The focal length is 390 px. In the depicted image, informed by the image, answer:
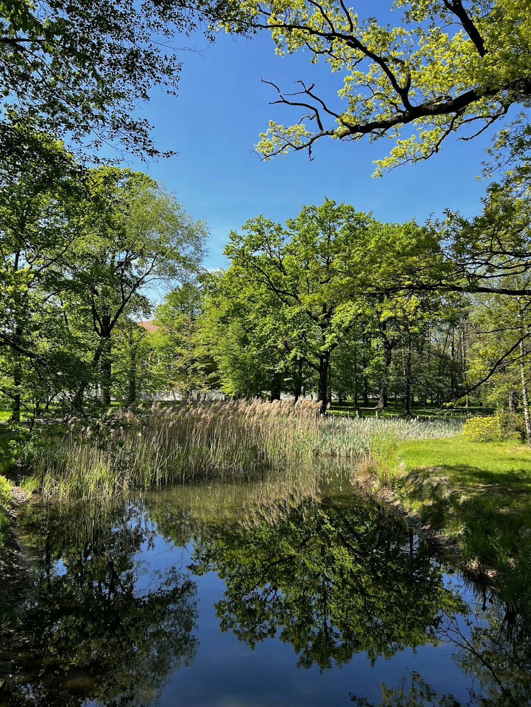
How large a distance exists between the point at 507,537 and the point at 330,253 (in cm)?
563

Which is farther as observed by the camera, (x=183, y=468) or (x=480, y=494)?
(x=183, y=468)

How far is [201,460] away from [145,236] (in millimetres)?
11639

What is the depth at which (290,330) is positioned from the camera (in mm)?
19016

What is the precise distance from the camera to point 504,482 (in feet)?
20.8

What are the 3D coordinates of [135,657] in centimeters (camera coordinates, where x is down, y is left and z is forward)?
(267, 115, 339)

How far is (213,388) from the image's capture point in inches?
1292

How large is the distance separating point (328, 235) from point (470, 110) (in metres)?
12.0

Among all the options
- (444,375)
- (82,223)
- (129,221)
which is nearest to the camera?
(82,223)

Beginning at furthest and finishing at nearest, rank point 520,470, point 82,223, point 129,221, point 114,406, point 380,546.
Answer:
point 129,221
point 82,223
point 114,406
point 520,470
point 380,546

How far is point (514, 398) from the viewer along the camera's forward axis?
14297mm

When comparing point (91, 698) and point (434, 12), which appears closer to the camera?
point (91, 698)

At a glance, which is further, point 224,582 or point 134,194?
point 134,194

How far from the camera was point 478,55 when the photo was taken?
616 cm

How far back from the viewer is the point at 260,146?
7.48 metres

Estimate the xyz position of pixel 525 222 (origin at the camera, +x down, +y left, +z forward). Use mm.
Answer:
(-1720, -3416, 5062)

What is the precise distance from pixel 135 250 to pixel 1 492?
1298 cm

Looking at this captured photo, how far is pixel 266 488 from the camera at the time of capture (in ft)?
30.3

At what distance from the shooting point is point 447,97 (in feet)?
21.0

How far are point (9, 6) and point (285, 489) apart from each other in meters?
8.92

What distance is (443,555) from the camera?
5.40 metres

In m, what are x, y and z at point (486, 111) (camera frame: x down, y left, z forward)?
(-4.01, -3.64, 6.38)

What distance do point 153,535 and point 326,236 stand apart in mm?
15942
